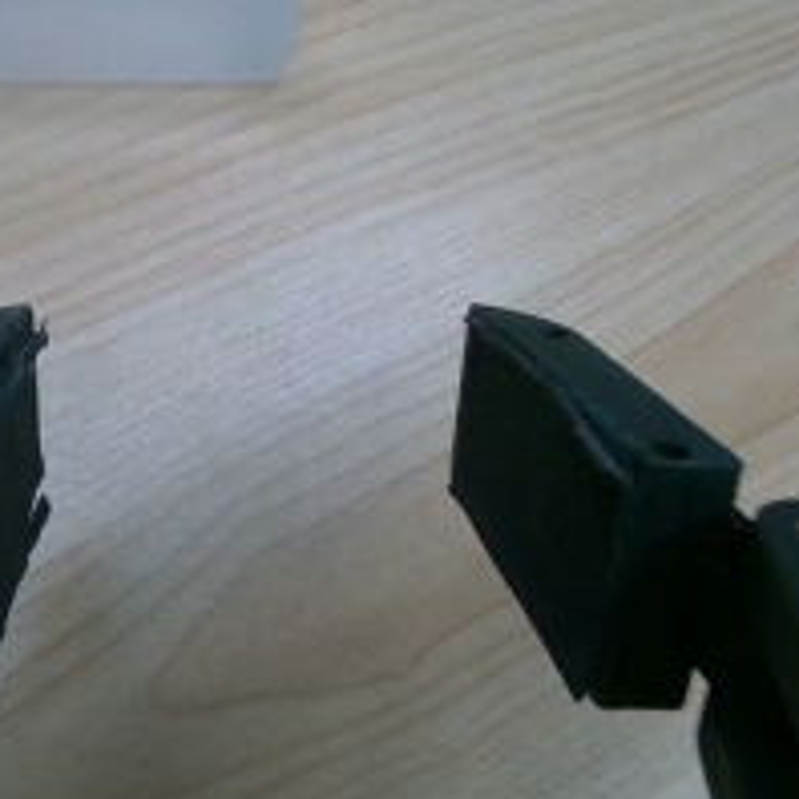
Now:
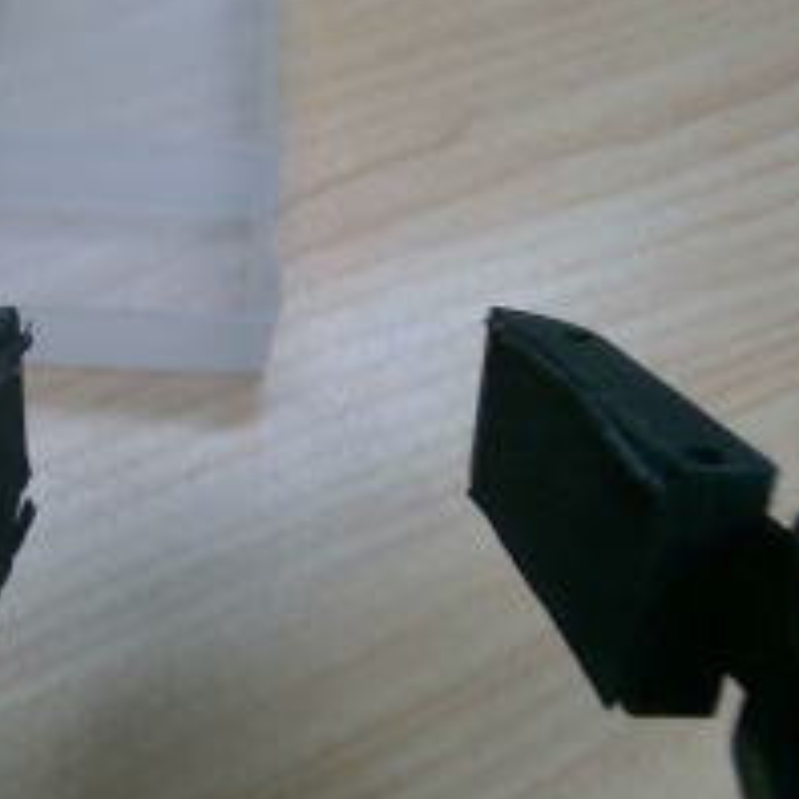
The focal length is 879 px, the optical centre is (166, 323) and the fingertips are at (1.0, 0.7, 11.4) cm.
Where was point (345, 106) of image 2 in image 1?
out of view
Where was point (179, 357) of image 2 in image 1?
[199, 68]
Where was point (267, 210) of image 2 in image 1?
out of view
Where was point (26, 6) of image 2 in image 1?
out of view
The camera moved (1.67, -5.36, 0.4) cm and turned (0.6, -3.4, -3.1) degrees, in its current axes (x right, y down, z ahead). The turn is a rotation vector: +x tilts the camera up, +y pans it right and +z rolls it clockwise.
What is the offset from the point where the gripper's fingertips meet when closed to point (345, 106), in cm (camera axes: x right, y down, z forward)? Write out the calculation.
Match in image 1: out of view, so can't triangulate
Depth ≈ 20.9 cm
Right of the camera = (x - centre x) * depth / focal length = (345 - 166) * 20.9 / 879 = 4.3 cm
Down from the camera = (y - centre y) * depth / focal length = (106 - 323) * 20.9 / 879 = -5.2 cm
Offset = (right, down, depth) - fingertips = (4.3, -5.2, 20.9) - (1.0, 0.7, 11.4) = (3.3, -5.9, 9.5) cm
Is that point where the fingertips would close? no
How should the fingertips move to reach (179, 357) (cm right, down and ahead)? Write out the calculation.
Match in image 1: (199, 68)
Lens distortion: small
With the camera's turn undone = (199, 68) rotated by (-0.6, 3.4, 3.1) degrees = (265, 80)
Shift in y = 80 - 357 = -277 px
Pixels from centre = 80 - 323 = -243 px
Depth = (focal length * move down - pixels from centre * move ahead) / shift = (879 * (-5.36) - (-243) * 0.4) / (-277) = (-4711.44 - (-97.2)) / (-277) = -4614.24 / (-277) = 16.7 cm
Right of the camera = (x - centre x) * depth / focal length = (179 - 166) * 16.7 / 879 = 0.2 cm
Down from the camera = (y - centre y) * depth / focal length = (357 - 323) * 16.7 / 879 = 0.6 cm
Offset = (right, down, depth) - fingertips = (0.2, 0.6, 16.7) - (1.0, 0.7, 11.4) = (-0.8, -0.1, 5.3) cm
Is that point where the fingertips would close? no
